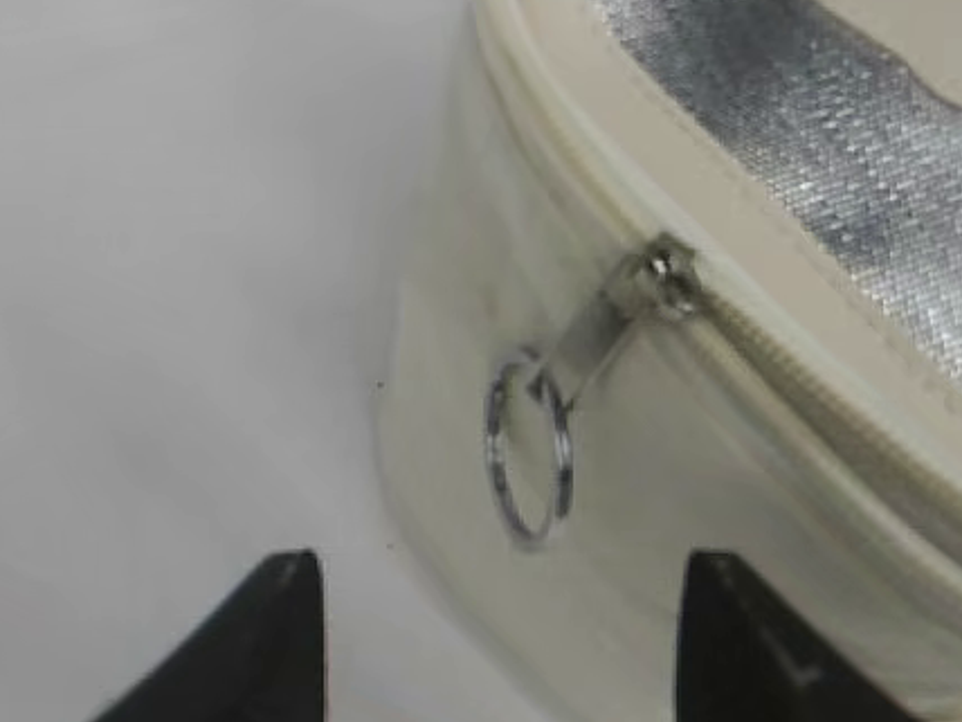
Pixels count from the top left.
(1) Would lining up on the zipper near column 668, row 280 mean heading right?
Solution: Yes
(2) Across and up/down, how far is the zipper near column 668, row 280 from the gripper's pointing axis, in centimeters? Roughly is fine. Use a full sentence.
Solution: The in-plane displacement from the gripper axis to the zipper near column 668, row 280 amounts to 2 centimeters to the right and 3 centimeters up.
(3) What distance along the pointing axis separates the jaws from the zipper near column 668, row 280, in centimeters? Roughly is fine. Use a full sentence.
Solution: In the gripper's forward direction, the gap from the tips to the zipper near column 668, row 280 measures 3 centimeters.
